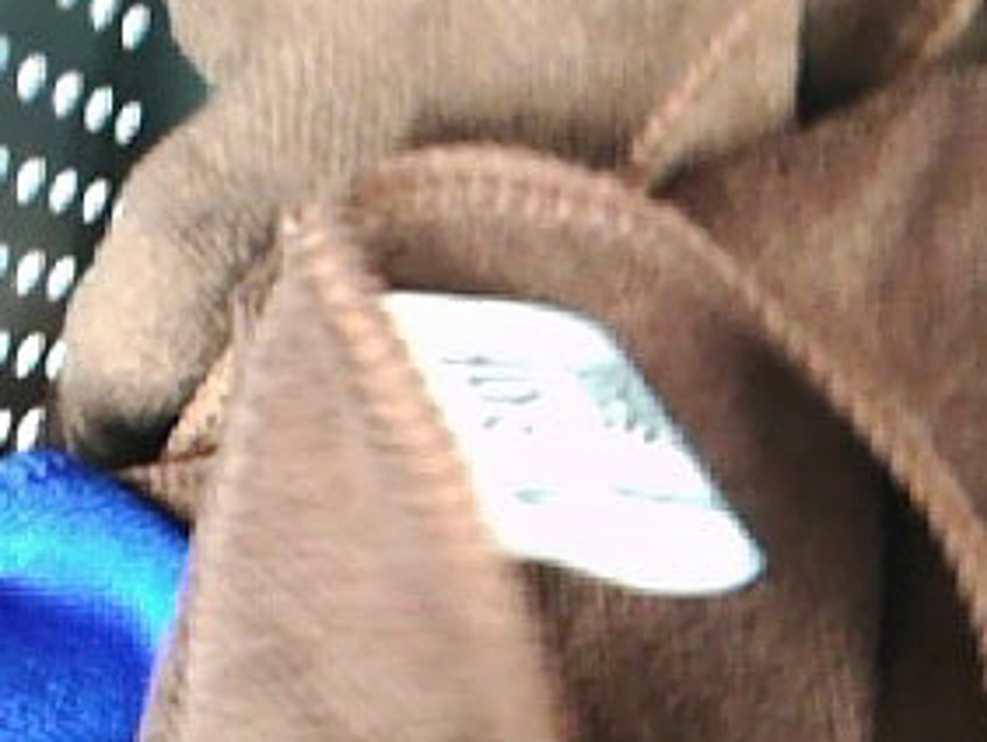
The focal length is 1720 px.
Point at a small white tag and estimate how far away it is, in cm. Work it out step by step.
Pixel: (586, 474)
Edge pixels: (459, 295), (661, 593)
Apparent span = sqrt((661 - 459)**2 + (593 - 295)**2) = 360 px
Physical span ~ 2.9 cm
Distance from the camera = focal length * physical span / apparent span = 1720 * 2.9 / 360 = 13.9 cm
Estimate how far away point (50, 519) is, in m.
0.182
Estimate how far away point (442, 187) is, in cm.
13.7
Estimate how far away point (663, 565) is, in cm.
14.1
